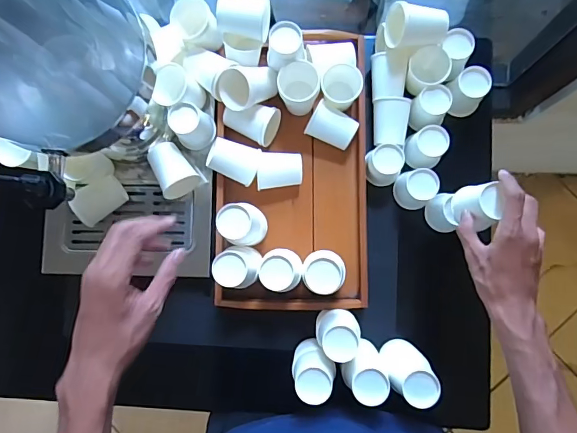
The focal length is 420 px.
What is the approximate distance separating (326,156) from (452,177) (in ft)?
0.677

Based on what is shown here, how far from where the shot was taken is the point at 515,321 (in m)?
0.435

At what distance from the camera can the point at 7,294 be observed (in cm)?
67.9

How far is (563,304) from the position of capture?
1310mm

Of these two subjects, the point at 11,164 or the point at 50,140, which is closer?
the point at 50,140

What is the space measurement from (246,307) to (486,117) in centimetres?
45.9

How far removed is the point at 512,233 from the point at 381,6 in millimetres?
424

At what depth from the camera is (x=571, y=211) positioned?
1.333 m

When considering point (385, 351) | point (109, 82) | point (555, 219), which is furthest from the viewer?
point (555, 219)

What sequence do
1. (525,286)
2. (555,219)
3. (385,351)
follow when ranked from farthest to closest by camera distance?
1. (555,219)
2. (385,351)
3. (525,286)

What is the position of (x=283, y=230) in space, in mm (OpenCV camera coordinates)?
(-8, 22, 654)

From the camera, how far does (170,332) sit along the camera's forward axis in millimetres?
641

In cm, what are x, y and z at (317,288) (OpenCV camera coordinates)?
(3.6, 8.8, 52.0)

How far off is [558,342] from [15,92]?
1.508 metres

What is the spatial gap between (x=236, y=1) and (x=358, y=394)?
53.2cm

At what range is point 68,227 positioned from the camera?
65.1 centimetres

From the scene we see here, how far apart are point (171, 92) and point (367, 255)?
1.210ft

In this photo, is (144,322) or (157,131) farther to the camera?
(157,131)

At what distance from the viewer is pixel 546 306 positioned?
1328 mm

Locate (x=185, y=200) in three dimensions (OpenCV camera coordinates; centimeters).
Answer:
(-15.8, -2.4, 64.9)

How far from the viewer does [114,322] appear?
1.154 ft

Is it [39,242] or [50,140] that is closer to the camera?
[50,140]

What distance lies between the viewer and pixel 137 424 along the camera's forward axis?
4.513ft
